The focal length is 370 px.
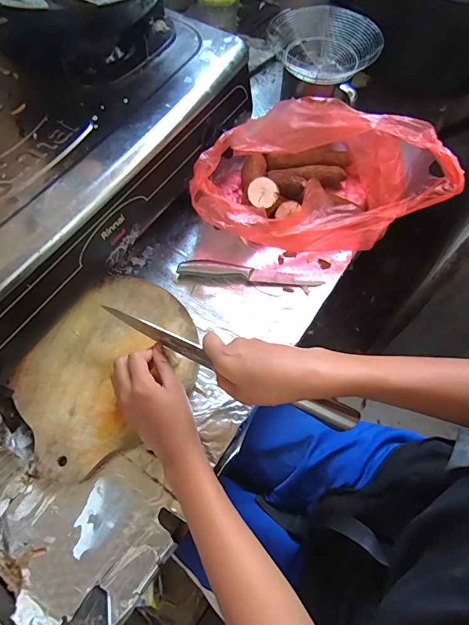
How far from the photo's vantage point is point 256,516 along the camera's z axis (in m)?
0.498

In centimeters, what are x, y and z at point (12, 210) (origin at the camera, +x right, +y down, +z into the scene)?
(-24.1, -11.1, 40.4)

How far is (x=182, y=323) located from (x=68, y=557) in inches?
11.58

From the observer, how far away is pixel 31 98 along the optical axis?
0.483 m

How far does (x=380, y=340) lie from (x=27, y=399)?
0.980m

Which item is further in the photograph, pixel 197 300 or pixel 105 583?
pixel 197 300

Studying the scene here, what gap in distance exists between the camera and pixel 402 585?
0.952 ft

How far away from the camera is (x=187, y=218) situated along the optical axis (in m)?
0.608

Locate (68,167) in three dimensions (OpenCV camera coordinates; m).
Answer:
(-0.195, -0.170, 0.437)

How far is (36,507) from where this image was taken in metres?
0.423

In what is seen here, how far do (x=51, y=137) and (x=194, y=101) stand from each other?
0.193 m

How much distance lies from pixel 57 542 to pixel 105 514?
5.4 centimetres

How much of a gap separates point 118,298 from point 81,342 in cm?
7.9

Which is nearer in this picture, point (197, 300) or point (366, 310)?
point (197, 300)

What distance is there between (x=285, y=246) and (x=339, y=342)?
0.664 m

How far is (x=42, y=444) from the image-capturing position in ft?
1.437

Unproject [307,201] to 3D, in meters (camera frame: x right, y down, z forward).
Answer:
(0.106, -0.160, 0.540)

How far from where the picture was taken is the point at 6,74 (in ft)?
1.636

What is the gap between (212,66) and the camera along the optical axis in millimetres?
540

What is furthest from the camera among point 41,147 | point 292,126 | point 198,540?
point 292,126

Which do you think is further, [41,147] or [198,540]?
[41,147]

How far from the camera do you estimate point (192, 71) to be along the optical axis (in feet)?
1.751

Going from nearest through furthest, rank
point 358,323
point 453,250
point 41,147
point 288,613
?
point 288,613
point 41,147
point 453,250
point 358,323
